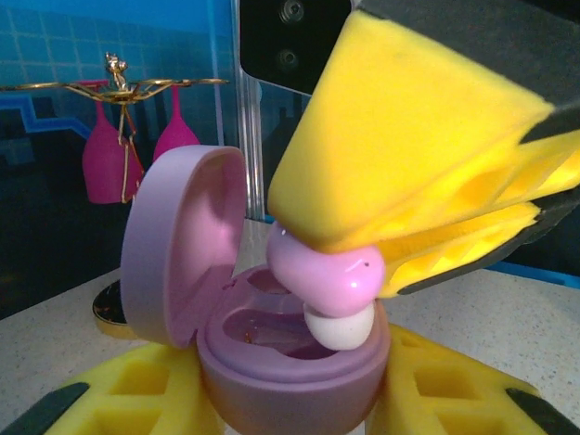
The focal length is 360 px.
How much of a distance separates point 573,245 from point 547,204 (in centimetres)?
63.7

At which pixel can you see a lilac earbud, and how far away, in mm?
(322, 276), 58 mm

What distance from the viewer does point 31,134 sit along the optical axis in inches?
19.48

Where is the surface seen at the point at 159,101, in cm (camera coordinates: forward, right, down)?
(65.6, -23.9, -21.2)

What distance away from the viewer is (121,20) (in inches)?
22.51

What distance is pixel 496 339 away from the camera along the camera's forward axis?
43.5cm

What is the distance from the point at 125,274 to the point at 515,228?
3.25 inches

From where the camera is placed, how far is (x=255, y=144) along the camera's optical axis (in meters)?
0.848

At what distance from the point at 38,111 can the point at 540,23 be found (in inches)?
23.66

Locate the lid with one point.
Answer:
(174, 244)

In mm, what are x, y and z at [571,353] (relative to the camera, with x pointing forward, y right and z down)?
(408, 320, 155)

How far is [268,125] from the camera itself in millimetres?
831

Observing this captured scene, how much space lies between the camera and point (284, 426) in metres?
0.061

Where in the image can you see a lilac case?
(290, 364)

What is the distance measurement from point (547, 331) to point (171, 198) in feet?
1.759

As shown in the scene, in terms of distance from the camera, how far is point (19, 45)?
46.7 cm

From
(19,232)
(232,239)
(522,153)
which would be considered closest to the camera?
(522,153)

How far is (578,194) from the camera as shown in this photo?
91 millimetres

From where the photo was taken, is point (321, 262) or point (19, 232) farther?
point (19, 232)

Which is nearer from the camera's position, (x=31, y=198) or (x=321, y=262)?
(x=321, y=262)
